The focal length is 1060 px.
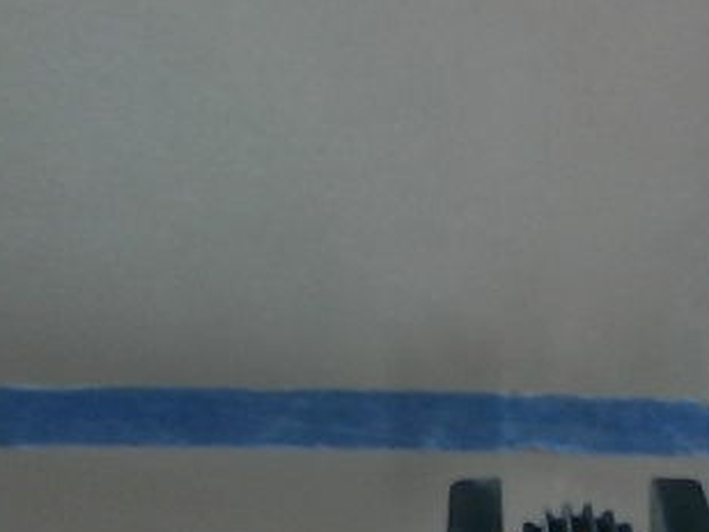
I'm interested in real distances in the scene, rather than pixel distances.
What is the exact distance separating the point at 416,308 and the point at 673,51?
0.195 feet

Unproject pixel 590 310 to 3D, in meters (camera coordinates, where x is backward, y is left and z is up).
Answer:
(-0.175, -0.039, -0.008)

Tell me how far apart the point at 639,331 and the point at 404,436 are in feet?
0.141

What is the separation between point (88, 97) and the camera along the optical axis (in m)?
0.176

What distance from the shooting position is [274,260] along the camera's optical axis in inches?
7.01

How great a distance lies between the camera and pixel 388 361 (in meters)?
0.179

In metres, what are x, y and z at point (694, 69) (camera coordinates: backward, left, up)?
(-0.166, -0.055, 0.032)

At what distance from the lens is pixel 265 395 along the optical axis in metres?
0.182

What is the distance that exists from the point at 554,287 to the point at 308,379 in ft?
0.142

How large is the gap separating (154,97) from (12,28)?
0.081 ft

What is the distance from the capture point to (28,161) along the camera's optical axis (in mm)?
179

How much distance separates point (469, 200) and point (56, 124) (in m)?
0.067

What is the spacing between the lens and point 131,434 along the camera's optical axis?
0.186m

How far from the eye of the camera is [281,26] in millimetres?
171

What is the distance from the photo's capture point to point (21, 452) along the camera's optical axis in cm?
18.8

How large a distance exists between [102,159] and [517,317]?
72 mm

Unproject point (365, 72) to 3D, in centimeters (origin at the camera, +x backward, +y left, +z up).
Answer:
(-17.1, -0.2, 3.1)

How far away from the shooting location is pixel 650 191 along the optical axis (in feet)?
0.558
